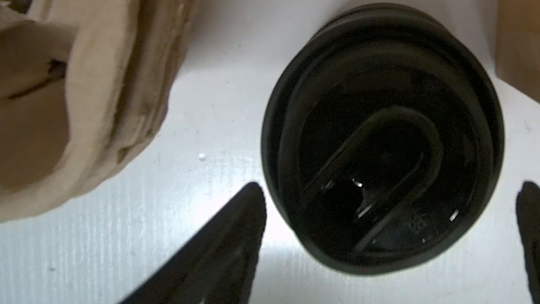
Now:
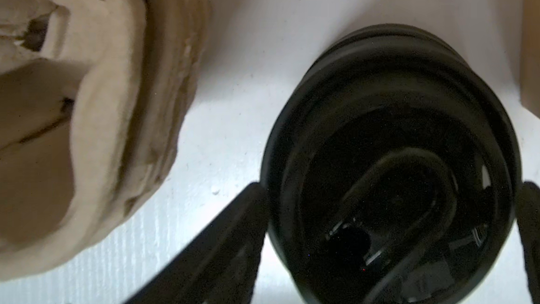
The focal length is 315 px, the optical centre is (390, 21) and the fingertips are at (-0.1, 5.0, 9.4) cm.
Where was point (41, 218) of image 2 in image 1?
[33, 166]
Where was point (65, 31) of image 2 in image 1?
out of view
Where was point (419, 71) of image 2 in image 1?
[408, 39]
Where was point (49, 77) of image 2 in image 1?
[36, 40]
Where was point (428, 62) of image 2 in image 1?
[416, 31]
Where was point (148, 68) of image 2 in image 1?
[142, 22]
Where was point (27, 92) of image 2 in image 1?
[13, 53]
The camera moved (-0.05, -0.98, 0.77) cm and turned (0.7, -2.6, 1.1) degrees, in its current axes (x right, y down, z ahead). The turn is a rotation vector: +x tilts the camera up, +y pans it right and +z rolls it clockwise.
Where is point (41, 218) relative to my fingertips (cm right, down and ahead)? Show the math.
Match in image 1: (33, 166)
Lens distortion: small
With the camera's turn undone = (33, 166) rotated by (-0.7, 2.6, -1.1) degrees = (65, 170)
Shift in y = 170 − 218 = -48 px
Pixels from centre = 170 − 21 = 149 px
Depth = (focal length × move down − pixels from centre × move ahead) ÷ shift = (315 × (-0.98) − 149 × 0.77) ÷ (-48) = (-308.7 − 114.73) ÷ (-48) = -423.43 ÷ (-48) = 8.8 cm
Right of the camera ≈ -9.8 cm
Down from the camera ≈ 5.2 cm
From the fingertips = (right, down, depth) − fingertips = (-9.8, 5.2, 8.8) − (-0.1, 5.0, 9.4) = (-9.7, 0.2, -0.6) cm
Would the fingertips close on that exact spot? no
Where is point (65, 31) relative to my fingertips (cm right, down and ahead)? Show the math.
Match in image 1: out of view, so can't triangulate
Depth by eye ≈ 12.6 cm
Right of the camera = (x − centre x) × depth ÷ focal length = (65 − 390) × 12.6 ÷ 315 = -13.0 cm
Down from the camera = (y − centre y) × depth ÷ focal length = (31 − 21) × 12.6 ÷ 315 = 0.4 cm
From the fingertips = (right, down, depth) − fingertips = (-13.0, 0.4, 12.6) − (-0.1, 5.0, 9.4) = (-12.9, -4.6, 3.2) cm
Would the fingertips close on that exact spot? no
